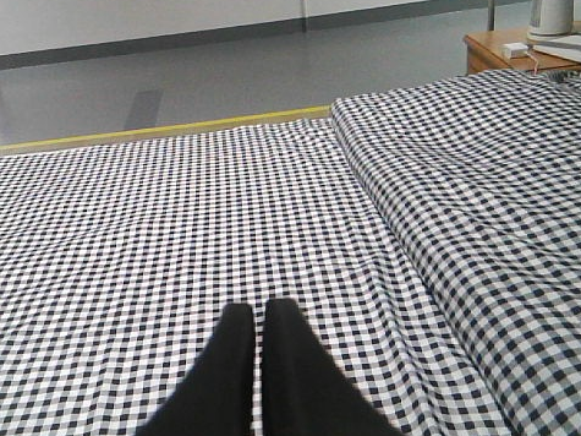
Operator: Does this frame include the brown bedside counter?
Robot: yes
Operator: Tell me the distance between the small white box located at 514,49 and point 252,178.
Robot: roughly 0.97 m
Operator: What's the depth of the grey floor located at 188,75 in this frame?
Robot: roughly 3.71 m
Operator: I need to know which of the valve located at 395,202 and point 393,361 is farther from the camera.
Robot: no valve in this image
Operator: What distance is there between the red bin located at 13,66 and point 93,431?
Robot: not in the image
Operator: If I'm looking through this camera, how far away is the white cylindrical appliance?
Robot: roughly 1.83 m
